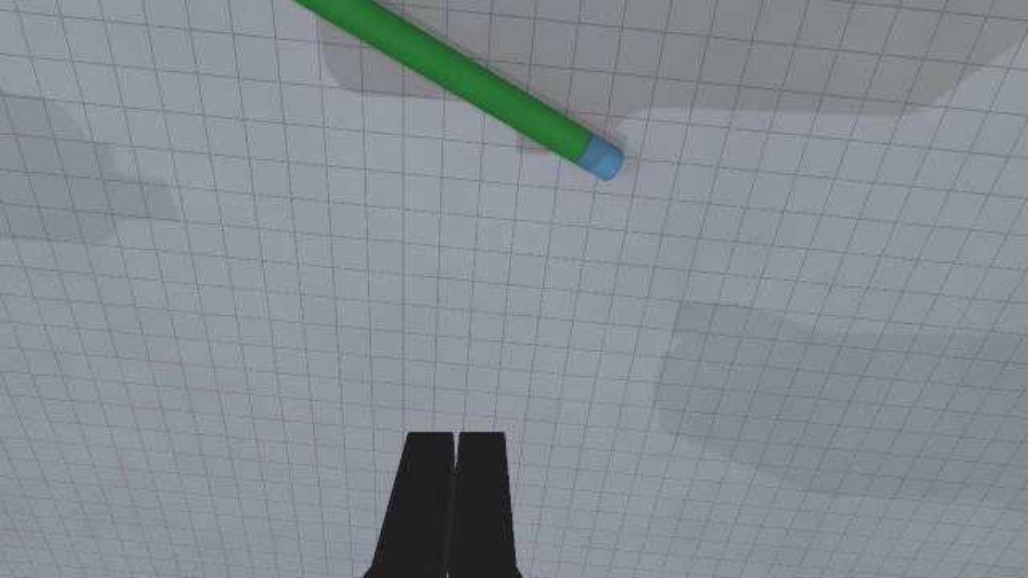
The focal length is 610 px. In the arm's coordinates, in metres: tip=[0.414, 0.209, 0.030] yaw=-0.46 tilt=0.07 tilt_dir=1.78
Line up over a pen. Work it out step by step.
Pen: pixel (471, 82)
Going straight down, the gripper lands at: (489, 249)
Gap right in the picture ≈ -0.003 m
Gap up in the picture ≈ 0.059 m
Picture right, in the arm's axes = (cos(yaw), sin(yaw)) = (cos(-0.46), sin(-0.46)) = (0.896, -0.444)
Picture up, in the arm's axes = (-sin(yaw), cos(yaw)) = (0.444, 0.896)
Move = gap right * picture right + gap up * picture up = -0.003 * (0.896, -0.444) + 0.059 * (0.444, 0.896) = (0.024, 0.054) m
Goal = tip + move = (0.414, 0.209) + (0.024, 0.054) = (0.438, 0.263) m
Distance to move = sqrt(0.024^2 + 0.054^2) = 0.059 m
Lined up before moving (within 0.02 m)? 0.059 >= 0.02, so no
